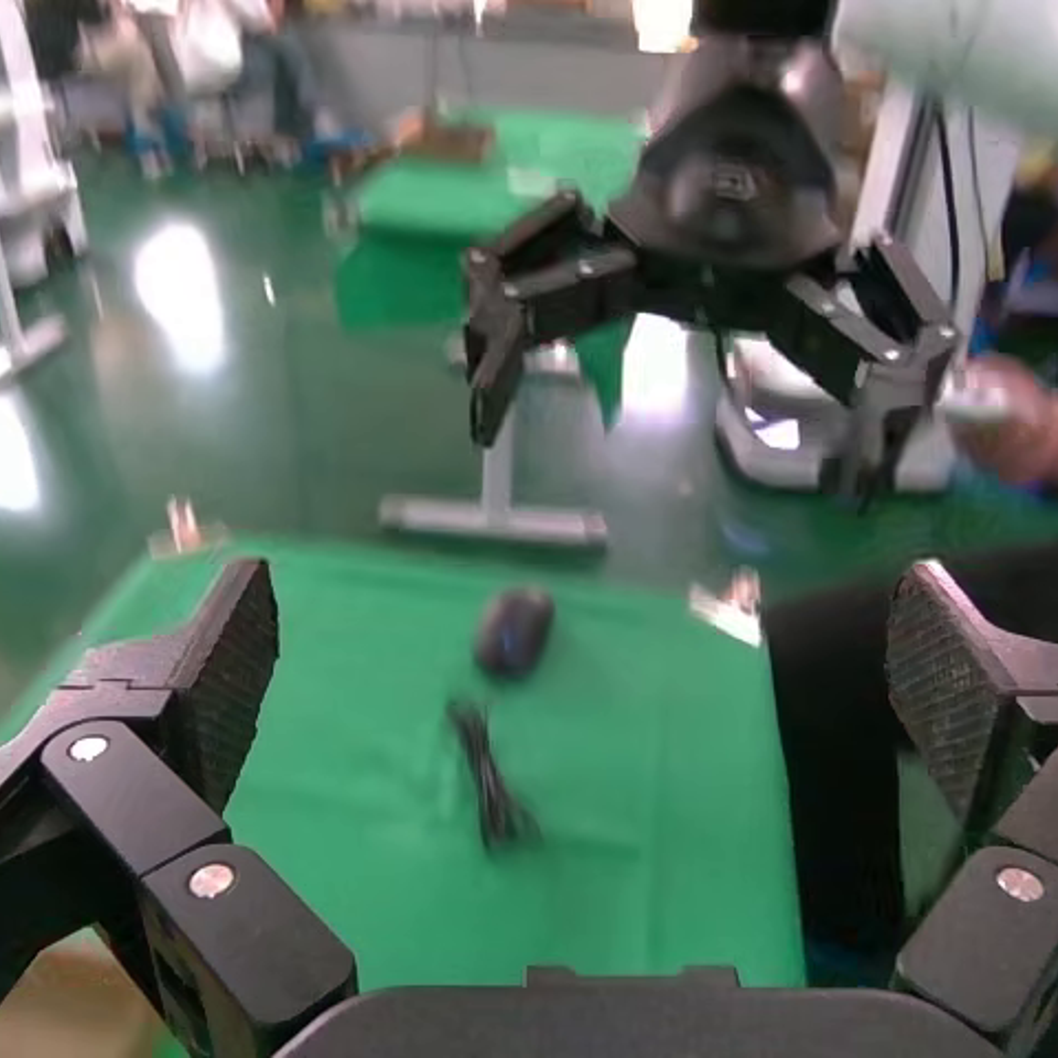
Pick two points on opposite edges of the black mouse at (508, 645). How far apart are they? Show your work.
Physical span ≈ 7.4 cm
Opposite edges: (498, 678), (527, 590)
Span in pixels = √((527 − 498)² + (678 − 590)²) = 93 px
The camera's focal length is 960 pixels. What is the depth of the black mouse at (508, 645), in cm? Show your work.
Depth = focal length × physical span / span in pixels = 960 × 7.4 / 93 = 76.4 cm
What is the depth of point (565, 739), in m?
0.70
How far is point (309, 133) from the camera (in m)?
4.30
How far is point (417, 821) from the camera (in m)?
0.64
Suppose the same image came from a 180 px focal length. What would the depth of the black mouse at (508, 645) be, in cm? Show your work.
Depth = focal length × physical span / span in pixels = 180 × 7.4 / 93 = 14.3 cm
